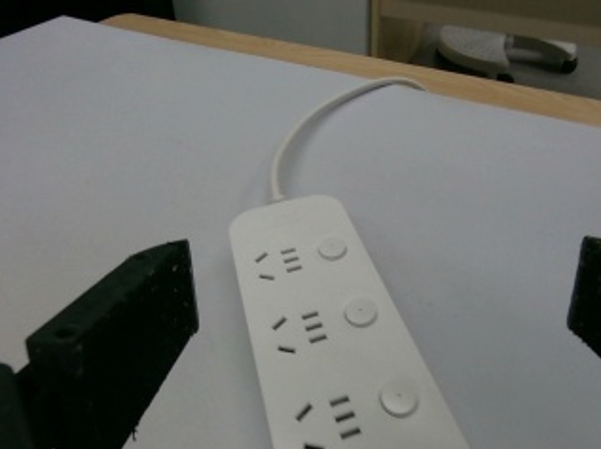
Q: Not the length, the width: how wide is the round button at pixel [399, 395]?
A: Something like 1.4 centimetres.
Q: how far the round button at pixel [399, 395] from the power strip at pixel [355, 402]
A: ~1.7 centimetres
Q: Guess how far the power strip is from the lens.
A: About 15.7 centimetres.
